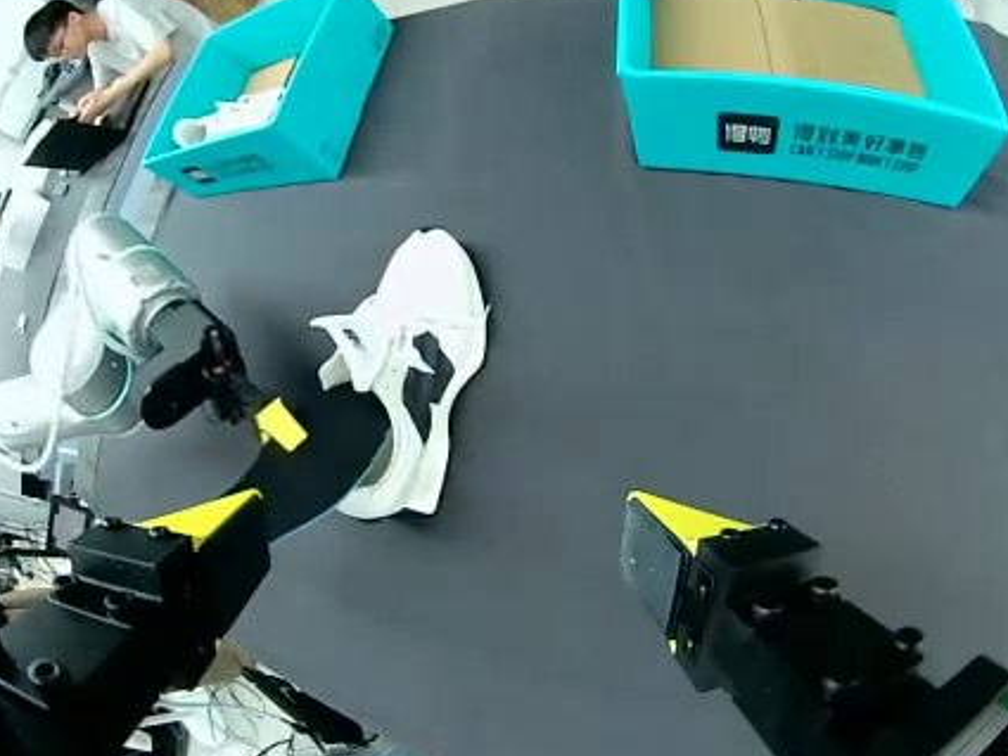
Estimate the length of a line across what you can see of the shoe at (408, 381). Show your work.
Actual size: about 25.7 cm
Edges: (391, 258), (426, 512)
Size in the image = sqrt((426 - 391)^2 + (512 - 258)^2) = 256 px
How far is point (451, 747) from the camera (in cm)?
37.3
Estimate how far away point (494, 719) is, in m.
0.369
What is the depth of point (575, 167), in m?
0.501
